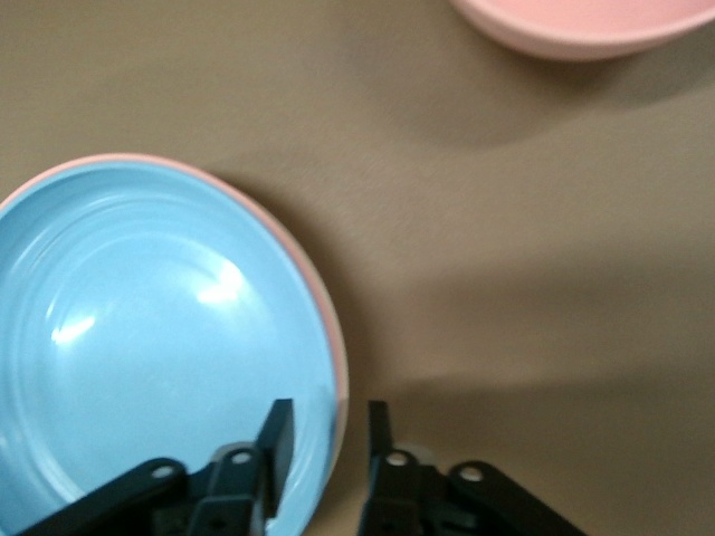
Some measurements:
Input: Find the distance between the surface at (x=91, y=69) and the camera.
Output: approx. 23.2cm
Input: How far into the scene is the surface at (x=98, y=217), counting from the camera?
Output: approx. 20.5cm
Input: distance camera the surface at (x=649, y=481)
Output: approx. 18.5cm
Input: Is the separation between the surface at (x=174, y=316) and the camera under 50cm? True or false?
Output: true
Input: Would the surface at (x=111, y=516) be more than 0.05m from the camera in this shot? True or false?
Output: true
